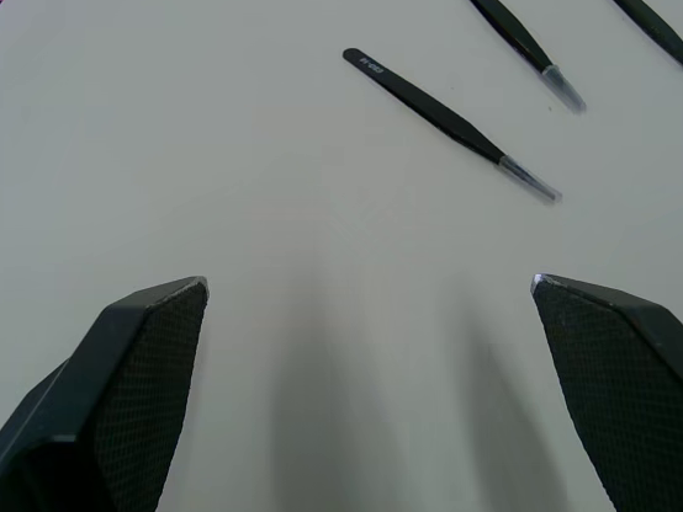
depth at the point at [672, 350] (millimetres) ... 66
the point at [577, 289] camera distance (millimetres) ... 87
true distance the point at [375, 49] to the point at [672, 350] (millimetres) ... 179
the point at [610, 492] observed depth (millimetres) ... 77
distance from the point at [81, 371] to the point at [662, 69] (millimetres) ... 232
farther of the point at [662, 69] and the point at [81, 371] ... point at [662, 69]
